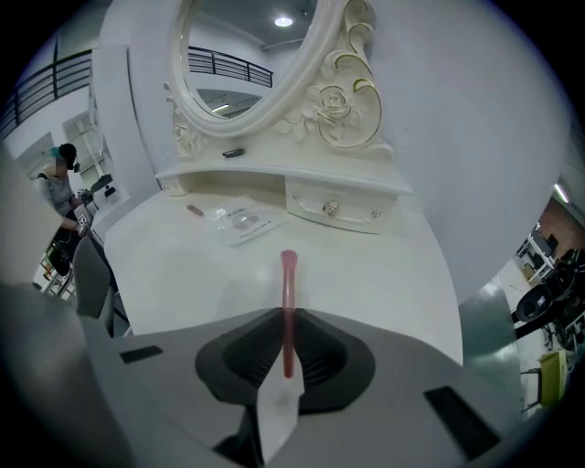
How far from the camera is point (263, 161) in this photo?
0.755ft

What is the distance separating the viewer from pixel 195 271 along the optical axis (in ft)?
0.550

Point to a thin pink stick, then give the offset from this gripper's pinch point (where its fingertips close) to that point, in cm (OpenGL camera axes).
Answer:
(288, 293), offset (0.6, 0.5, -1.6)

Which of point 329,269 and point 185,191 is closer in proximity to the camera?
point 329,269

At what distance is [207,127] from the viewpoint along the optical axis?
0.295 m

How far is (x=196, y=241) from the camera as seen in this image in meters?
0.212

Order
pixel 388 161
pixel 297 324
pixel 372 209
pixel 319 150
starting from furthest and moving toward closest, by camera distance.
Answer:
pixel 319 150
pixel 388 161
pixel 372 209
pixel 297 324

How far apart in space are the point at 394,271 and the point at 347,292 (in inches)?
2.97

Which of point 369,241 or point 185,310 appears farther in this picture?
point 369,241

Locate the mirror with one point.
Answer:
[239, 56]

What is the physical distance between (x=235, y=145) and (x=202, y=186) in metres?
0.204

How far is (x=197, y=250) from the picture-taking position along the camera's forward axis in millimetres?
196

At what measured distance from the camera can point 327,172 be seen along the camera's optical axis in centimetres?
16.6

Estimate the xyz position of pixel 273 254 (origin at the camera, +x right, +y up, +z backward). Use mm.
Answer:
(-22, -18, -185)

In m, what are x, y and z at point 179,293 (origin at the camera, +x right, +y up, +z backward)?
(-0.140, -0.066, -0.142)

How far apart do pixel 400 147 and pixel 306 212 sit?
0.220 meters

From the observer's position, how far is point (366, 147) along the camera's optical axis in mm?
205

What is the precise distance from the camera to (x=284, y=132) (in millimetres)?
253

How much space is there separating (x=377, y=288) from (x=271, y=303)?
0.121 meters
